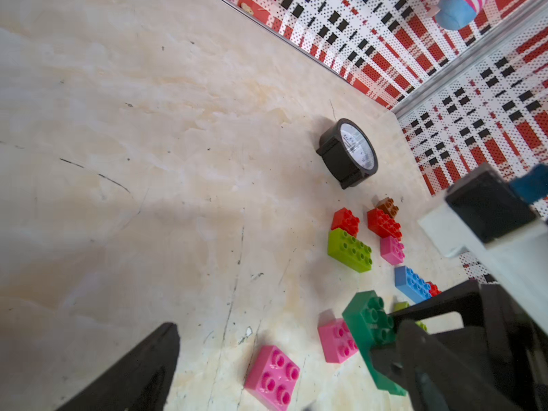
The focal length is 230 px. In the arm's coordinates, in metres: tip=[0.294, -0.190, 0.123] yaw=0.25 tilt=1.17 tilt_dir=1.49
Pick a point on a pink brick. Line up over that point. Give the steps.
Pink brick: at (273, 377)
Where the gripper would land: (194, 349)
Error right in the image ≈ 0.055 m
Error up in the image ≈ -0.017 m
Image right, in the arm's axes = (cos(yaw), sin(yaw)) = (cos(0.25), sin(0.25)) = (0.969, 0.247)
Image up, in the arm's axes = (-sin(yaw), cos(yaw)) = (-0.247, 0.969)
Move = error right * image right + error up * image up = 0.055 * (0.969, 0.247) + (-0.017) * (-0.247, 0.969) = (0.057, -0.003) m
Goal = tip + move = (0.294, -0.190) + (0.057, -0.003) = (0.351, -0.193) m
Length of the move = sqrt(0.057^2 + (-0.003)^2) = 0.057 m
Lined up before the move (within 0.02 m)? 0.057 >= 0.02, so no
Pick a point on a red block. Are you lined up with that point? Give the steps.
Red block: at (346, 221)
Where the gripper would land: (194, 349)
Error right in the image ≈ 0.164 m
Error up in the image ≈ 0.143 m
Image right, in the arm's axes = (cos(yaw), sin(yaw)) = (cos(0.25), sin(0.25)) = (0.969, 0.247)
Image up, in the arm's axes = (-sin(yaw), cos(yaw)) = (-0.247, 0.969)
Move = error right * image right + error up * image up = 0.164 * (0.969, 0.247) + 0.143 * (-0.247, 0.969) = (0.124, 0.179) m
Goal = tip + move = (0.294, -0.190) + (0.124, 0.179) = (0.418, -0.011) m
Length of the move = sqrt(0.124^2 + 0.179^2) = 0.218 m
Lined up (within 0.02 m)? 0.218 >= 0.02, so no
